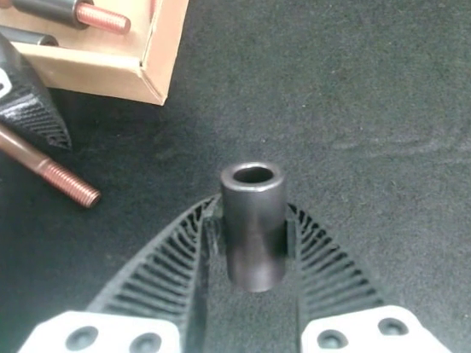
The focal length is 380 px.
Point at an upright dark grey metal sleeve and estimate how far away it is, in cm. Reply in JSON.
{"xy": [252, 234], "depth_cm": 11.3}
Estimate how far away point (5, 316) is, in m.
0.180
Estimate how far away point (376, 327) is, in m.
0.076
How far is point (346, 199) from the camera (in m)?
0.197
